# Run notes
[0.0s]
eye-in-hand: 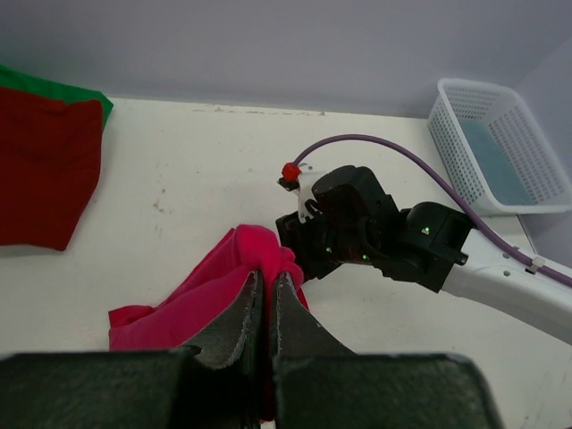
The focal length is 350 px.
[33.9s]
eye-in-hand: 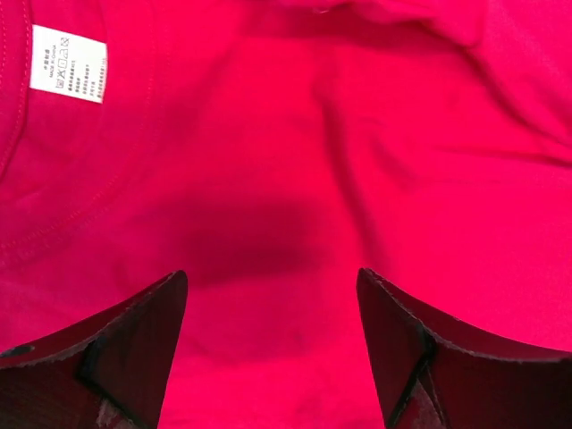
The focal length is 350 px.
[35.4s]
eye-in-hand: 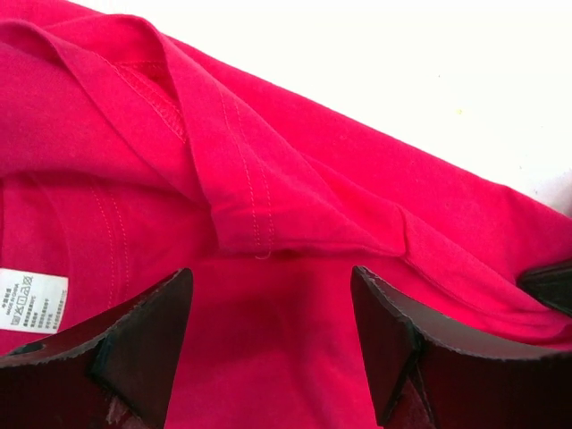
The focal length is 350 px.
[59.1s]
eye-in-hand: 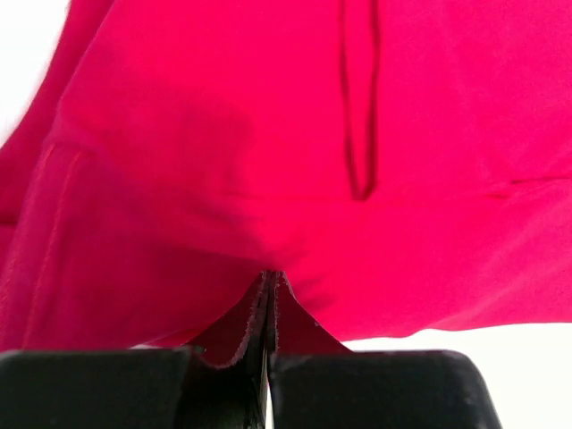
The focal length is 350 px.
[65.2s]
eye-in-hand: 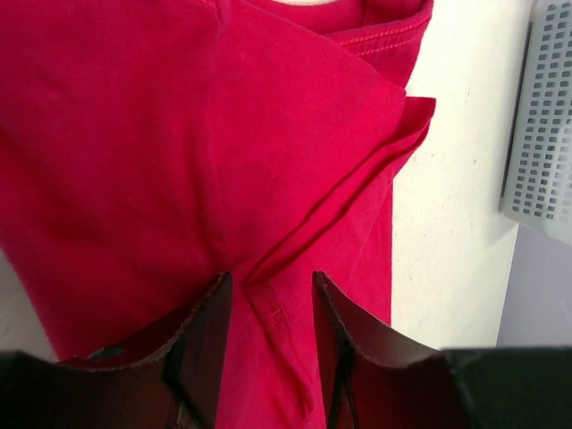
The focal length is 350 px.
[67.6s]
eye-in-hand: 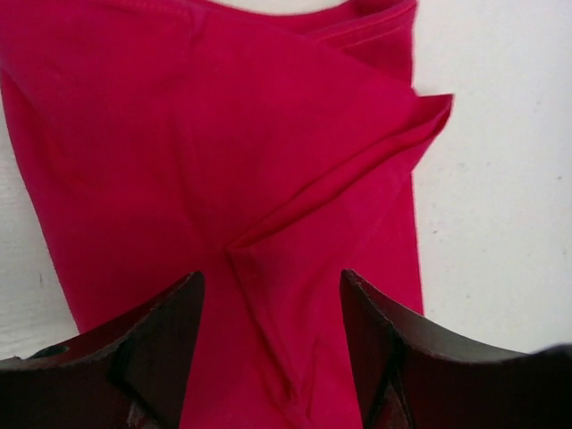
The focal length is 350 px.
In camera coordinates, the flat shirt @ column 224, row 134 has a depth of 7 inches.
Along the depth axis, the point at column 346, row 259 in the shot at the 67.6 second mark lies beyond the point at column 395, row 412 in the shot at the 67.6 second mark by 5 inches.
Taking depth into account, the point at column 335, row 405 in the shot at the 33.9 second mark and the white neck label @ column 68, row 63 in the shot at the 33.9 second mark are 9 inches apart.
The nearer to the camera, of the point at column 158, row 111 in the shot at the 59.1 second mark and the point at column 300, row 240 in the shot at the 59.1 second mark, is the point at column 158, row 111 in the shot at the 59.1 second mark.
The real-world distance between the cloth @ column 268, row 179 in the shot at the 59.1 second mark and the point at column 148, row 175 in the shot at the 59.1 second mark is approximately 2 inches.
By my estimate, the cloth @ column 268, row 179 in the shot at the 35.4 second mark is 5 inches from the camera.
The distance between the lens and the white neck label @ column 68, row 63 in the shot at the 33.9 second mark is 6 inches.
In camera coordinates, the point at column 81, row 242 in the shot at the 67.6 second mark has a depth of 6 inches.
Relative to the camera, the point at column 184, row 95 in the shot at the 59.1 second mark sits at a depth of 5 inches.
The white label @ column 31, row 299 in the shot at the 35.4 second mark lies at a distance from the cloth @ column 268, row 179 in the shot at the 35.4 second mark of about 5 inches.
